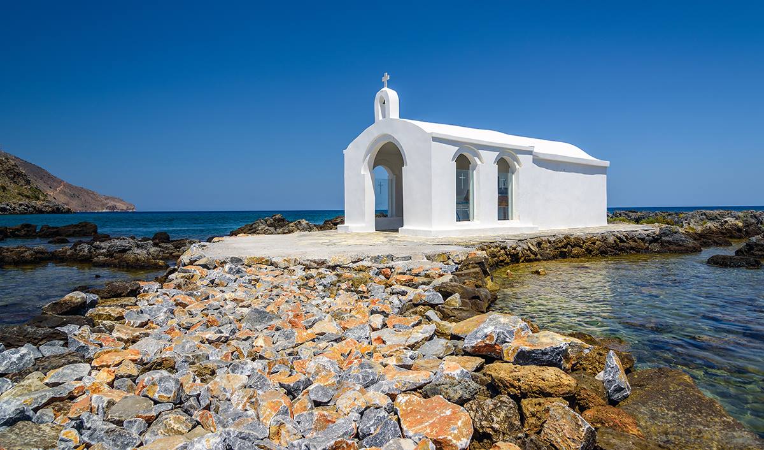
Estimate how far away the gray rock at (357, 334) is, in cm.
527.3
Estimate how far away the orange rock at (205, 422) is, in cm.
339.6
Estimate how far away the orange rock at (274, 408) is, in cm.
354.7
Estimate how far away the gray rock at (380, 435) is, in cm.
327.7
